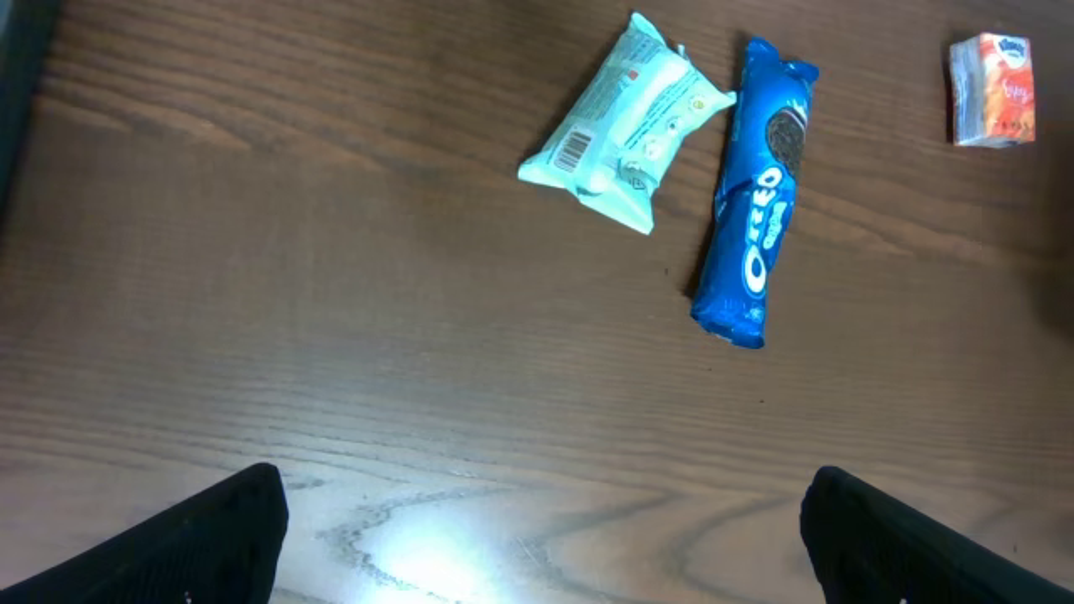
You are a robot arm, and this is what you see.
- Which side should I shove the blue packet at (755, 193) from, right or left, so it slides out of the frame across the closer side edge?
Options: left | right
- left
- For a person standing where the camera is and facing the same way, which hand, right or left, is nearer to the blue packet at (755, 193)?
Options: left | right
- right
